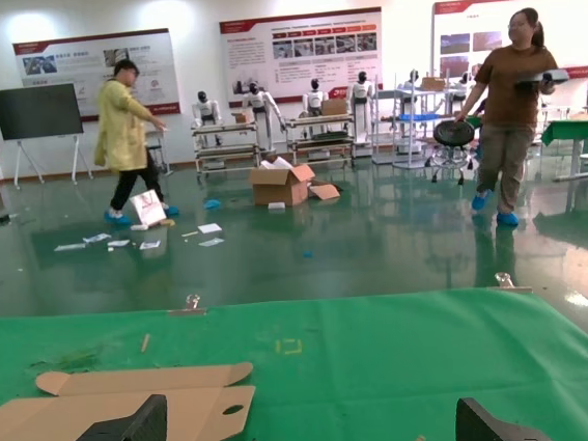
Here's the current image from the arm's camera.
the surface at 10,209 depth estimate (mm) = 5145
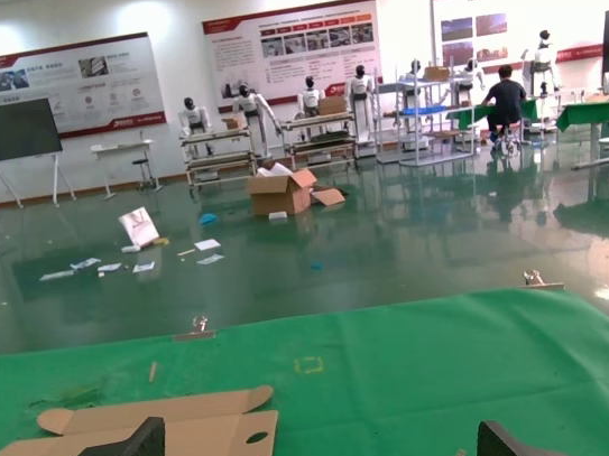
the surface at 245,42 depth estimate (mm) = 6260
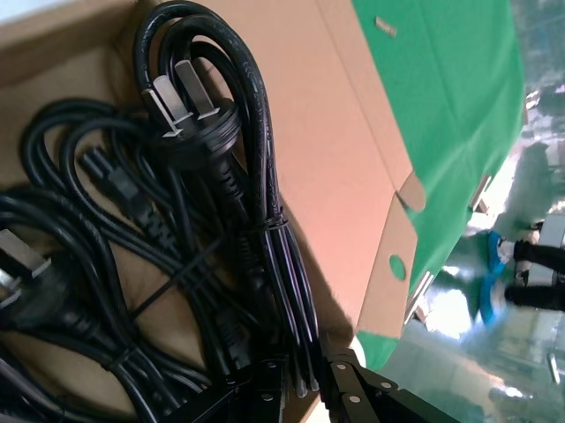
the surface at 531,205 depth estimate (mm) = 3283
